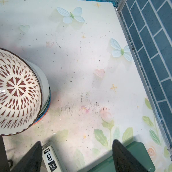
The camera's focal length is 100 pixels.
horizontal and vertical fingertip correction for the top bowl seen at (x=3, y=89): left: 5.0 in, up: 0.5 in
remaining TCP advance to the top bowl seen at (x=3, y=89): 3.7 in
